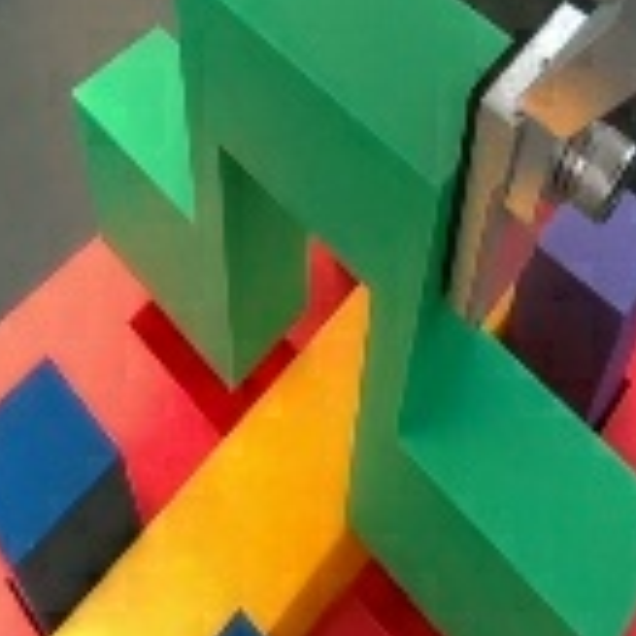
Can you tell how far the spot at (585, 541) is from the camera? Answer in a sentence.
The camera's distance to the spot at (585, 541) comes out to 15.0 centimetres.
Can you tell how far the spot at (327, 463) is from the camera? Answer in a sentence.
The camera's distance to the spot at (327, 463) comes out to 20.2 centimetres.
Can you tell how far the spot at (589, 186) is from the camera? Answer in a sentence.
The camera's distance to the spot at (589, 186) comes out to 10.8 centimetres.
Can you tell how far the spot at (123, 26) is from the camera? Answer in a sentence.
The camera's distance to the spot at (123, 26) comes out to 41.7 centimetres.
